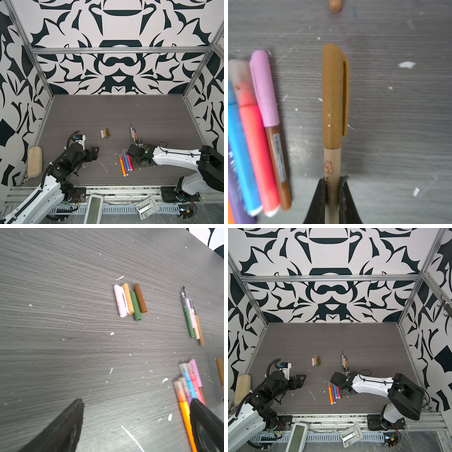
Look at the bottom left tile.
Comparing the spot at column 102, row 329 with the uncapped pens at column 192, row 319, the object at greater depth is the uncapped pens at column 192, row 319.
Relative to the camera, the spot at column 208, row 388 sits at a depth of 27.2 cm.
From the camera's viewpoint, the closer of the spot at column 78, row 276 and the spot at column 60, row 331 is the spot at column 60, row 331.
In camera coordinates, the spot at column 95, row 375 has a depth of 19.5 cm.
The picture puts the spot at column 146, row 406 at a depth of 21.0 cm.
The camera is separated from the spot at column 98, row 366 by 20.0 cm.
